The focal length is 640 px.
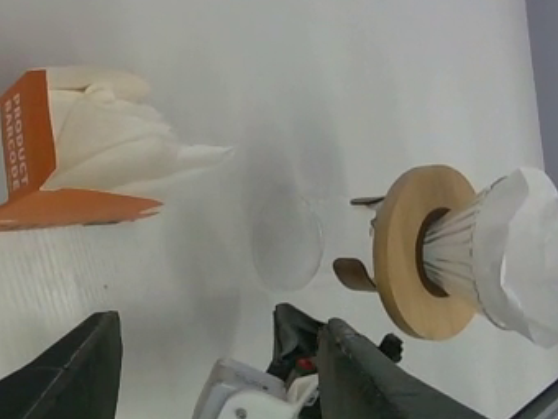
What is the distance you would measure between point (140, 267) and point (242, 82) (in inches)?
6.84

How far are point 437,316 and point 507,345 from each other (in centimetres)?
40.4

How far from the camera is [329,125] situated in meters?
0.59

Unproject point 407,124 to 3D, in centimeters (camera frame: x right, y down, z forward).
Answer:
(12.8, -8.5, 67.2)

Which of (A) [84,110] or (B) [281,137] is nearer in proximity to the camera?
(A) [84,110]

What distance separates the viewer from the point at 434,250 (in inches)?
16.80

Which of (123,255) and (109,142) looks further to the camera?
(123,255)

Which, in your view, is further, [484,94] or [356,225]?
[484,94]

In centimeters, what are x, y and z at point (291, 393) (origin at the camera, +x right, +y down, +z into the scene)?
(0.6, 9.8, 34.0)

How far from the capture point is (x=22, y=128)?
27.7 cm

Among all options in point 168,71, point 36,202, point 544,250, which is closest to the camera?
point 36,202

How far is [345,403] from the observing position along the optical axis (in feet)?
0.38

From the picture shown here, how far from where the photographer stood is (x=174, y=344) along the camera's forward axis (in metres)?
0.47

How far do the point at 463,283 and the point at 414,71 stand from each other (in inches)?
13.22

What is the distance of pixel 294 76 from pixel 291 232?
0.13m

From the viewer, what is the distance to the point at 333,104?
0.60 m

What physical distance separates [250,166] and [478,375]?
15.99 inches

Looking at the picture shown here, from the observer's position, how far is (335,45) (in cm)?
60.2

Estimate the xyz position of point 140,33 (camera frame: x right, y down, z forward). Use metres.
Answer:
(-0.100, -0.125, 0.458)

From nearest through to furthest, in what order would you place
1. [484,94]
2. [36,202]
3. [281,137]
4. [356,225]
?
[36,202] → [281,137] → [356,225] → [484,94]

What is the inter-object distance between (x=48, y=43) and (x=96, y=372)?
34.3cm

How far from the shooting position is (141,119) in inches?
13.62

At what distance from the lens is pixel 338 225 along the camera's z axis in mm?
596
